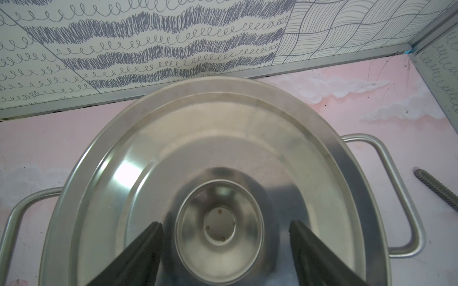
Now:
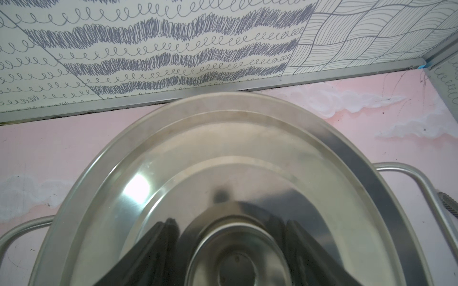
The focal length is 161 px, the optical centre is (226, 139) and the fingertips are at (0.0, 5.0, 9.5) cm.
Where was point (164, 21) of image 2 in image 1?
[154, 15]
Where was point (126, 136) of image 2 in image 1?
[123, 117]
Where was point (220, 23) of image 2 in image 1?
[207, 14]
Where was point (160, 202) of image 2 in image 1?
[152, 172]
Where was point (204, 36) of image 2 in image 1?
[193, 28]
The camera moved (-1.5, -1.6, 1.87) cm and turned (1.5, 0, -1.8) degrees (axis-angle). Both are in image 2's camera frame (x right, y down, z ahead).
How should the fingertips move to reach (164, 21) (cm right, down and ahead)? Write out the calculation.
In image 1: (154, 15)
Lens distortion: small
With the camera's turn undone = (154, 15) rotated by (-1.5, 0, 1.8) degrees = (159, 19)
Disparity in x = 159 − 164 = -5 px, too small to triangulate
Depth by eye ≈ 23.1 cm
Right of the camera ≈ -8.9 cm
Down from the camera ≈ -15.9 cm
From the fingertips = (right, down, depth) − fingertips = (-8.9, -15.9, 23.1) − (0.0, 5.0, 9.5) = (-8.9, -20.9, 13.6) cm
Between the fingers? no
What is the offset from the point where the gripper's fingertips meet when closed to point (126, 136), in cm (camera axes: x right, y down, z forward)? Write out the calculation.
In image 1: (123, 117)
Lens distortion: small, but non-square pixels can throw off triangulation
Depth by eye ≈ 13.3 cm
Right of the camera = (x − centre x) × depth ÷ focal length = (126 − 226) × 13.3 ÷ 161 = -8.3 cm
Down from the camera = (y − centre y) × depth ÷ focal length = (136 − 139) × 13.3 ÷ 161 = -0.2 cm
From the fingertips = (right, down, depth) − fingertips = (-8.3, -0.2, 13.3) − (0.0, 5.0, 9.5) = (-8.3, -5.2, 3.8) cm
Between the fingers? no
